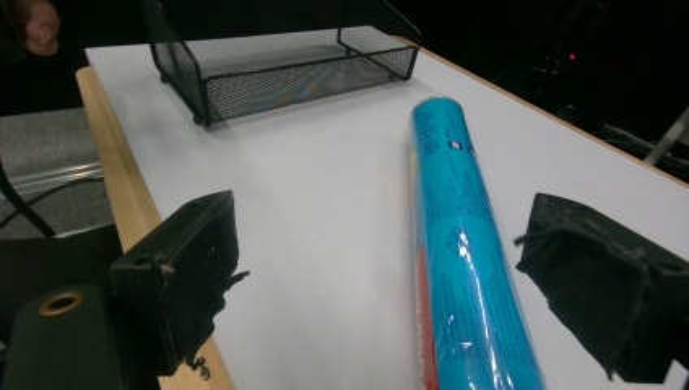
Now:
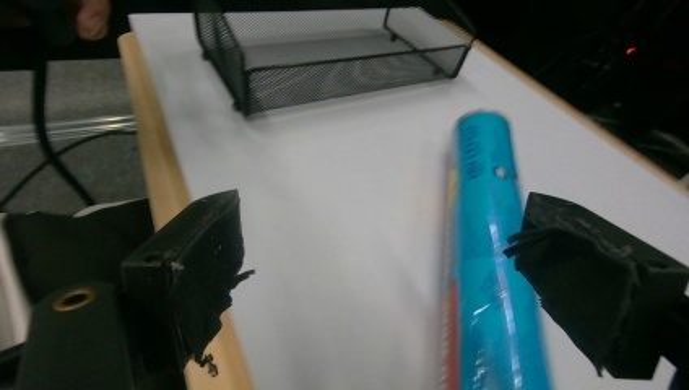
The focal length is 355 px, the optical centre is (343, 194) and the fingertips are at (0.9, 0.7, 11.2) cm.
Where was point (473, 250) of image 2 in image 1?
[437, 212]
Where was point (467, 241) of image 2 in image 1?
[430, 206]
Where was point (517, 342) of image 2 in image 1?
[488, 303]
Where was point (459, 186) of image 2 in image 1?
[418, 163]
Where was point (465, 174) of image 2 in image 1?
[423, 151]
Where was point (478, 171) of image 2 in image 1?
[435, 147]
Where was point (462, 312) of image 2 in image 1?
[430, 268]
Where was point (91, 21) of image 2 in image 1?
[40, 31]
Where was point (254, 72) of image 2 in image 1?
[211, 80]
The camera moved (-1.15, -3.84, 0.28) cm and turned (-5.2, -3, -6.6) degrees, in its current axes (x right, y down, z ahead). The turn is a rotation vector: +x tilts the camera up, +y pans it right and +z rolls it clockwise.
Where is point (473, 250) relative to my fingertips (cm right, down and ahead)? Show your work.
Match in image 1: (437, 212)
Lens distortion: small
Corrected for the turn = (437, 212) rotated by (5.2, 3, 6.6) degrees = (456, 192)
Parallax in y = 192 - 250 = -58 px
Pixels from centre = 192 - 194 = -2 px
Depth = (focal length * move down - pixels from centre * move ahead) / parallax = (355 * (-3.84) - (-2) * 0.28) / (-58) = (-1363.2 - (-0.56)) / (-58) = -1362.64 / (-58) = 23.5 cm
Right of the camera = (x - centre x) * depth / focal length = (473 - 343) * 23.5 / 355 = 8.6 cm
Down from the camera = (y - centre y) * depth / focal length = (250 - 194) * 23.5 / 355 = 3.7 cm
Offset = (right, down, depth) - fingertips = (8.6, 3.7, 23.5) - (0.9, 0.7, 11.2) = (7.7, 3.0, 12.3) cm
Is that point where the fingertips would close? no
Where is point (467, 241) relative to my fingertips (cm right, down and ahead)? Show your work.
Match in image 1: (430, 206)
Lens distortion: small
Corrected for the turn = (430, 206) rotated by (5.2, 3, 6.6) degrees = (450, 185)
Parallax in y = 185 - 241 = -56 px
Pixels from centre = 185 - 194 = -9 px
Depth = (focal length * move down - pixels from centre * move ahead) / parallax = (355 * (-3.84) - (-9) * 0.28) / (-56) = (-1363.2 - (-2.52)) / (-56) = -1360.68 / (-56) = 24.3 cm
Right of the camera = (x - centre x) * depth / focal length = (467 - 343) * 24.3 / 355 = 8.5 cm
Down from the camera = (y - centre y) * depth / focal length = (241 - 194) * 24.3 / 355 = 3.2 cm
Offset = (right, down, depth) - fingertips = (8.5, 3.2, 24.3) - (0.9, 0.7, 11.2) = (7.6, 2.5, 13.1) cm
Is that point where the fingertips would close? no
